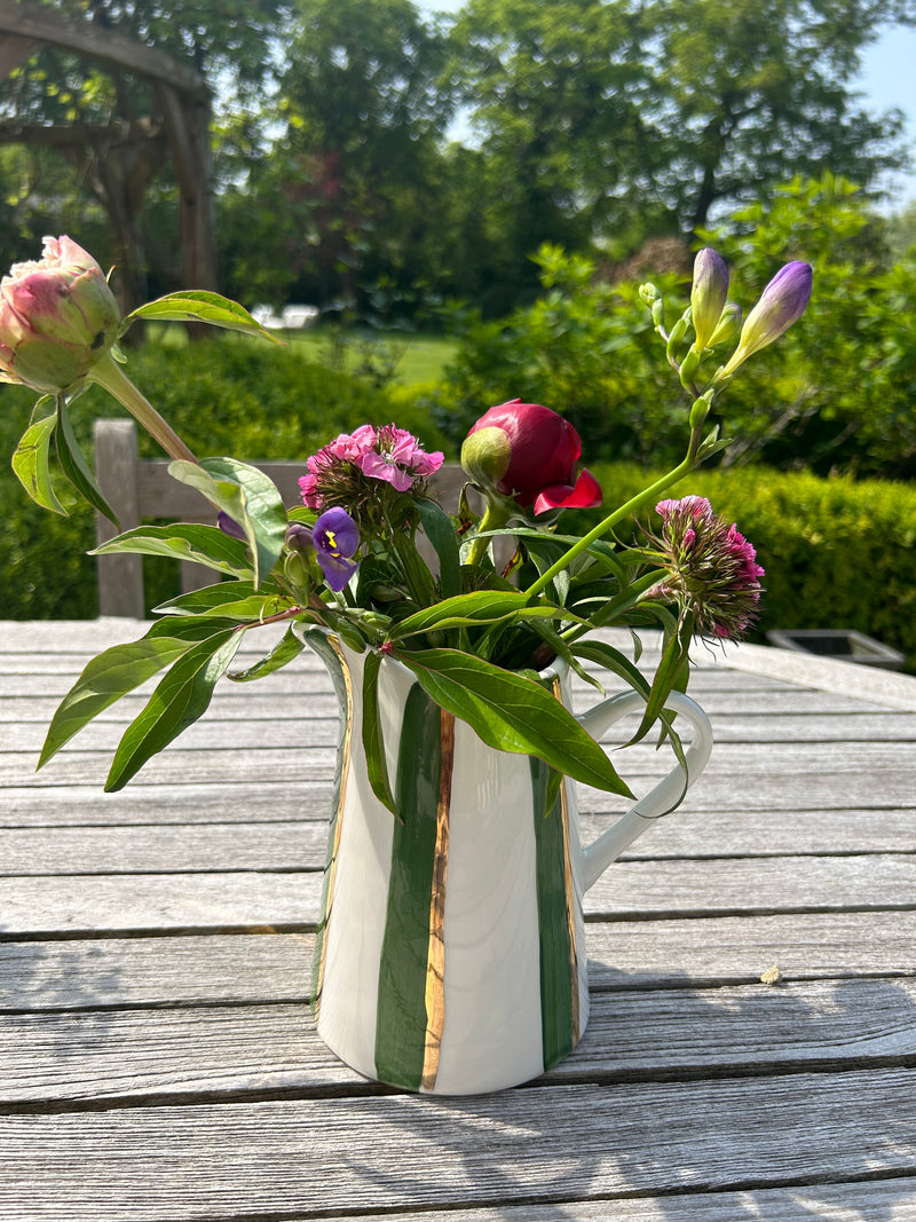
width of the green leaf at (x=512, y=712)?
A) 1.1 inches
B) 2.5 inches
A

width of the jug handle at (x=660, y=791)?
A) 2.3 inches
B) 3.4 inches
A

Give me the range from the camera to the jug handle at (x=660, y=791).
A) 26.9 inches
B) 14.6 inches
C) 7.9 inches
D) 49.6 inches
A

Can you estimate how long the green stripe jug at (x=459, y=892) is?
A) 10.6 inches
B) 7.3 inches
B

Along the viewing direction, how far away is the green stripe jug at (x=459, y=892)?
A) 24.9 inches
B) 39.7 inches
A

Length of the green leaf at (x=512, y=712)?
A) 4.0 inches
B) 5.7 inches
A

